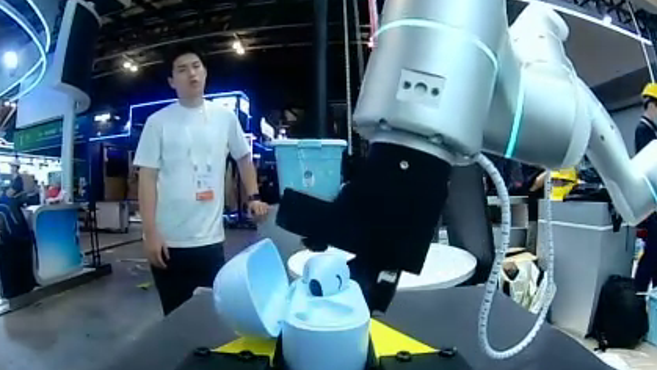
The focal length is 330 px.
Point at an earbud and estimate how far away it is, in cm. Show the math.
Pixel: (328, 275)
Edges: (303, 275), (348, 275)
Size in pixels = 348 - 303 = 45 px
True size ≈ 1.4 cm
Depth = focal length × true size / size in pixels = 330 × 1.4 / 45 = 10.3 cm
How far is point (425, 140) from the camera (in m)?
0.20
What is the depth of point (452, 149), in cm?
20.0
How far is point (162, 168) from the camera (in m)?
1.12
